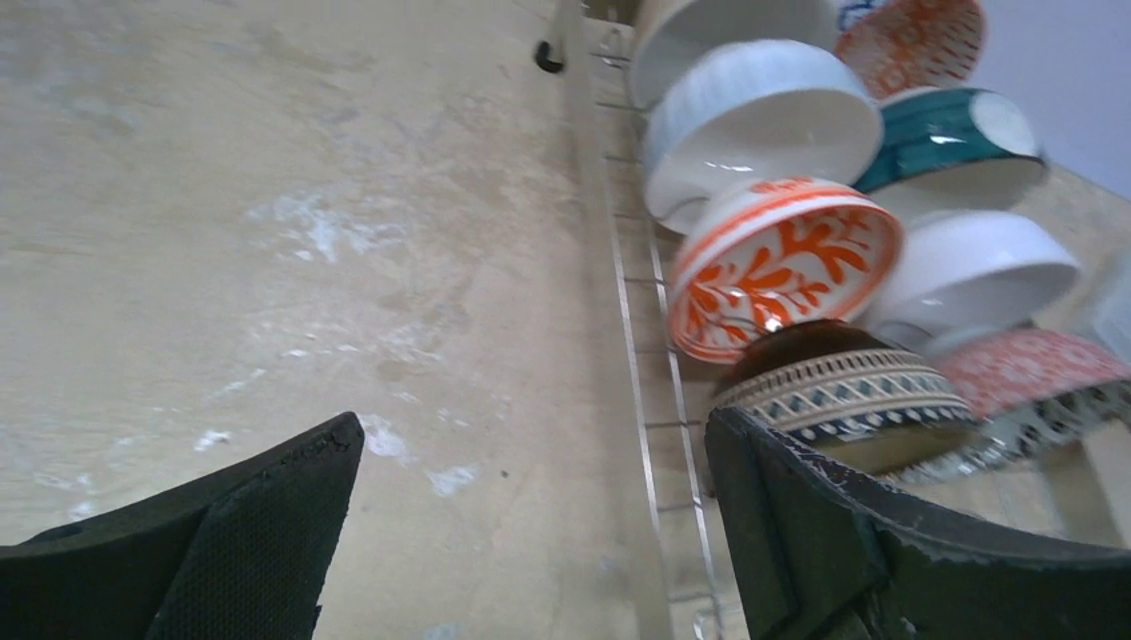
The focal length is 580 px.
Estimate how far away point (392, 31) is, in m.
0.36
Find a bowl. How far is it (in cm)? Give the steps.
Position in the image: (767, 116)
Edge pixels: (643, 157), (864, 91)
Apparent size = √((864 − 643)² + (157 − 91)²) = 231 px
Actual size ≈ 10.7 cm
Distance = focal length × actual size / apparent size = 580 × 10.7 / 231 = 26.9 cm
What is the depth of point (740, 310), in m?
0.28
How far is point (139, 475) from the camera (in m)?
0.23
